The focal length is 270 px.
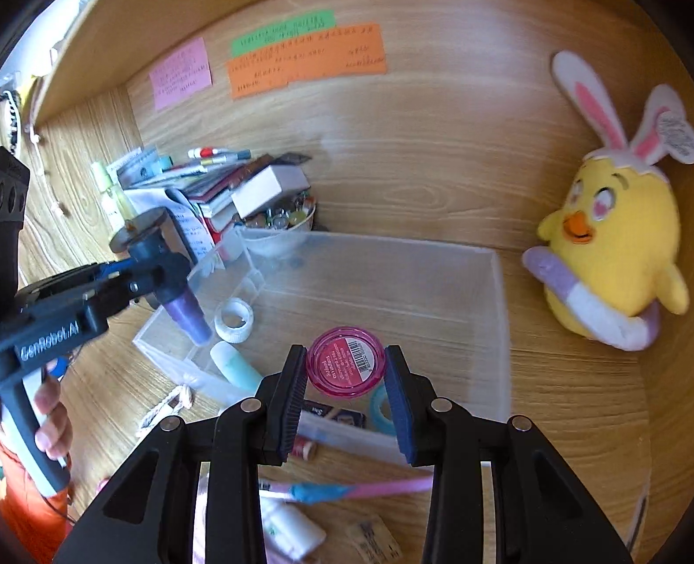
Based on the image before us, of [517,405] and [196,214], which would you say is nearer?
[517,405]

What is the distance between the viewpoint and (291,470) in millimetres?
159

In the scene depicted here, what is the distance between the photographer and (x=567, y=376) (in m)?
0.17

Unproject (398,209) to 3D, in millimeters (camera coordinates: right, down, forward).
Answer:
(66, -92, 333)

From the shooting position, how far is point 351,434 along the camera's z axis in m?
0.11

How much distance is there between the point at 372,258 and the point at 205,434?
0.20 meters

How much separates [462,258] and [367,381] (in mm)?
145

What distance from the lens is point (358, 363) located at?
115mm

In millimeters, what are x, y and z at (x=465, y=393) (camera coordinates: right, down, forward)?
(93, 87, 187)

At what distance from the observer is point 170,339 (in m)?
0.20

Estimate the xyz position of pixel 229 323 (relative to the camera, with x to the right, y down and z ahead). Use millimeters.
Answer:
(-117, 41, 254)

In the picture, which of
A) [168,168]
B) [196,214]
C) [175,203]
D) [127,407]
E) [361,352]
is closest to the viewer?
[361,352]

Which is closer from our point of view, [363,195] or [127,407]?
[127,407]

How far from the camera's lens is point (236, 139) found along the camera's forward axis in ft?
1.09

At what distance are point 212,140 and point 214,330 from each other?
0.29 meters

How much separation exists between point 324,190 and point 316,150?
57 millimetres

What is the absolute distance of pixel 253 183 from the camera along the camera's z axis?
0.29 meters

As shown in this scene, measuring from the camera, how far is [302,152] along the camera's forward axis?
322 millimetres

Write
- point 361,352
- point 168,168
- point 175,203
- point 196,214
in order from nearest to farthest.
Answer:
point 361,352
point 175,203
point 196,214
point 168,168

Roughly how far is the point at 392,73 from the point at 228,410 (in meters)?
0.31

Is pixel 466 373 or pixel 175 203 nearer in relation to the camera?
pixel 466 373

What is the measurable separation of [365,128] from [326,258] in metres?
0.16

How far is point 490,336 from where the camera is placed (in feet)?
0.54
